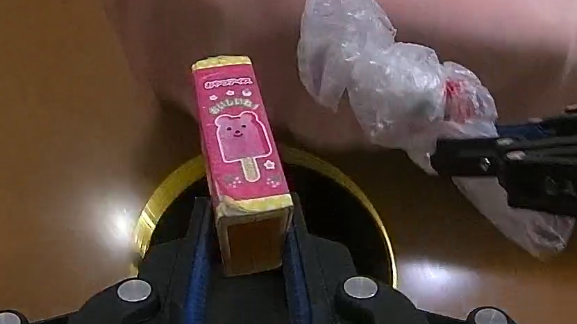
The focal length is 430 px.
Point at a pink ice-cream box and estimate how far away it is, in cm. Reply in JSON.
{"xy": [253, 205], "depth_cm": 10.2}
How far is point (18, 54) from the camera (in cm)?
68.9
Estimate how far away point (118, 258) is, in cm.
53.9
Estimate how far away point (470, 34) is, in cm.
32.5
